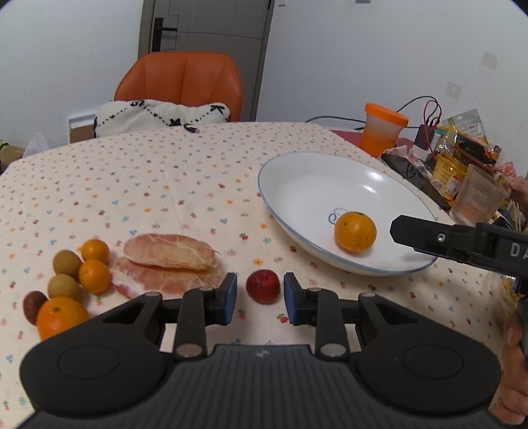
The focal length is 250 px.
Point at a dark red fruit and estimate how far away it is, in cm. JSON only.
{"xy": [263, 285], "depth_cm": 16.5}
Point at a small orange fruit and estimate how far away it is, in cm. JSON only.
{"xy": [94, 274], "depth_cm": 14.2}
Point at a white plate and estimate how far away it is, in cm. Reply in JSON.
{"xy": [307, 189], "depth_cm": 28.9}
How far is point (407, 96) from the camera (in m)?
0.759
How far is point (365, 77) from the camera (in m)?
0.905
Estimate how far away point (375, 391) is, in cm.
4.1
